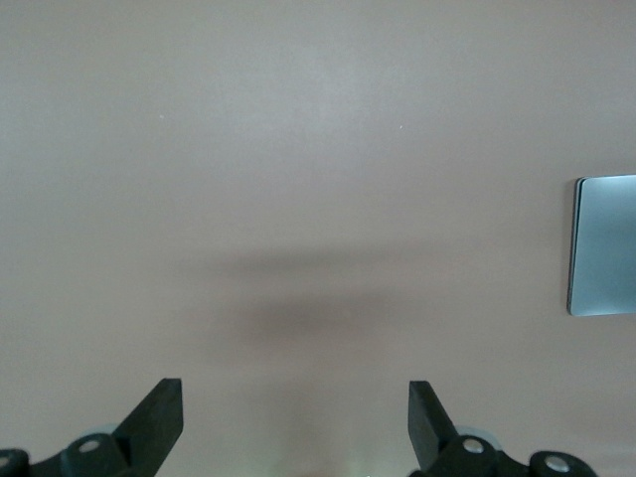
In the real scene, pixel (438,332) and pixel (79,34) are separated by 0.651 m, point to point.
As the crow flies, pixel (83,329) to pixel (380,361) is 0.458 m.
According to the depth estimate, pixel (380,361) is 0.598 m from the camera.
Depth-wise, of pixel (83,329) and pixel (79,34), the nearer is pixel (79,34).
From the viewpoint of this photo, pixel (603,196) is 0.545 m away.
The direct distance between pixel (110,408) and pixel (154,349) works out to 0.131 m.
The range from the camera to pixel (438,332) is 0.589 m.
